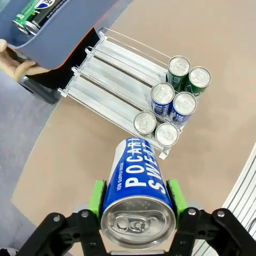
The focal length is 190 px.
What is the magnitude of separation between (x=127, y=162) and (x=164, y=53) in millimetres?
498

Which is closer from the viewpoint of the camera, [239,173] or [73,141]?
[239,173]

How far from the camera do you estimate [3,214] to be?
151.5 cm

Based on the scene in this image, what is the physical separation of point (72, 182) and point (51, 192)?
0.286ft

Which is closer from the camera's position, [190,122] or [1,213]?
[190,122]

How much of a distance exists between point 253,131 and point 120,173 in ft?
1.694

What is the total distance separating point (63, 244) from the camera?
0.311ft

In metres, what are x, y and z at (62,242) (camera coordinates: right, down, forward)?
(-0.039, 0.067, 0.094)

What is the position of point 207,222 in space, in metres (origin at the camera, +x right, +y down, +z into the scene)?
(0.045, 0.055, 0.096)

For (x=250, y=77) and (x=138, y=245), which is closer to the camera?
(x=138, y=245)

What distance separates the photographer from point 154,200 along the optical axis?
10.6 cm

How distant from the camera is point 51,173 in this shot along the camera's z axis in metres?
0.568

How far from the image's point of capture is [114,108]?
558mm

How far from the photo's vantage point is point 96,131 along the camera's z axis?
56.2 centimetres

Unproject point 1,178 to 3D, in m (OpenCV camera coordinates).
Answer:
(-1.261, 0.487, 1.568)

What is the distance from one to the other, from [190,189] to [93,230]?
18.42 inches

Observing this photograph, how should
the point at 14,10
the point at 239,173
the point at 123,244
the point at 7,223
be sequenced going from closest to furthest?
the point at 123,244 → the point at 14,10 → the point at 239,173 → the point at 7,223

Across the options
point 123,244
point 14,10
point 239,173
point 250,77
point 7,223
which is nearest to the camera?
point 123,244

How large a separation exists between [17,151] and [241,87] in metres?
1.785

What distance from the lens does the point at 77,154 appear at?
0.563 meters

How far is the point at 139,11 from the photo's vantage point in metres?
0.600

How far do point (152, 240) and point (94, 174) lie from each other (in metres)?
0.455

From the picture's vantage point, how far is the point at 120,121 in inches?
21.63
